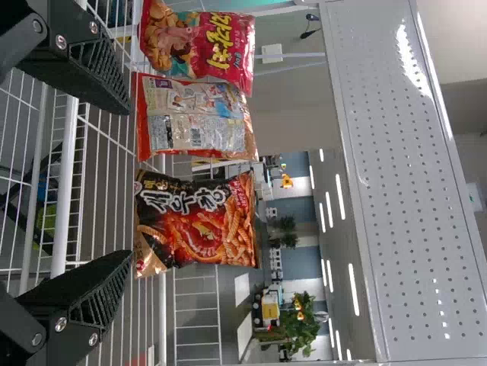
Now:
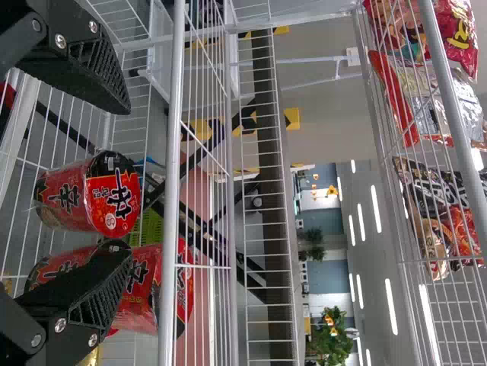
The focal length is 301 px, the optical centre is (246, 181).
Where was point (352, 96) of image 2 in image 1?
[319, 86]
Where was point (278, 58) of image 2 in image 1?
hidden
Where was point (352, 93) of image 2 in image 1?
[319, 83]
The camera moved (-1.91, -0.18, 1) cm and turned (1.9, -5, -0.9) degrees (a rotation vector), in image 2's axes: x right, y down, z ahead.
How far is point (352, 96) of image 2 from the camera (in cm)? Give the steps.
Match in image 1: (319, 86)
Lens distortion: small
Corrected for the turn = (319, 86) rotated by (-1.9, 5, 0.9) degrees = (348, 96)
Parallax in x = 348 - 352 = -4 px, too small to triangulate
Depth ≈ 164.4 cm
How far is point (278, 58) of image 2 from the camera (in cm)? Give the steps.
Match in image 1: hidden, so can't triangulate
Depth ≈ 180.6 cm
